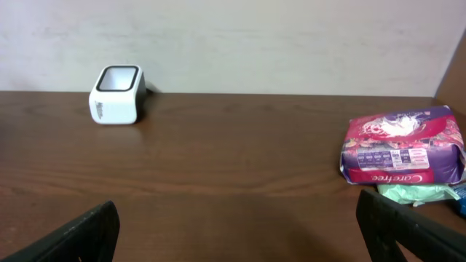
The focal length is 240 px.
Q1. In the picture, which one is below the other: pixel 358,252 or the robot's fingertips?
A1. Pixel 358,252

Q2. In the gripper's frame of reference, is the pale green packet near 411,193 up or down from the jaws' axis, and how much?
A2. 12.5 cm down

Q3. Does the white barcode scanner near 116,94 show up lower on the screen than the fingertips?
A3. No

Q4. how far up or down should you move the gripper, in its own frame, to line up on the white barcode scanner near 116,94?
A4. 5.1 cm down

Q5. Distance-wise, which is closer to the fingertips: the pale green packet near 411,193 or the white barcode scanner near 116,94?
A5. The pale green packet

